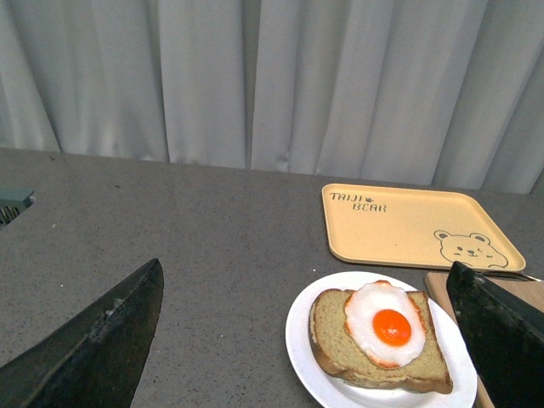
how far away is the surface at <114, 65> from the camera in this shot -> 25.4 in
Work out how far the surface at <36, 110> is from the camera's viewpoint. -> 28.4 in
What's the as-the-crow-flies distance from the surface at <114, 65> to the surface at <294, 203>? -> 17.1 in
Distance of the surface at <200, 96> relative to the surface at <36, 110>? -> 14.4 in
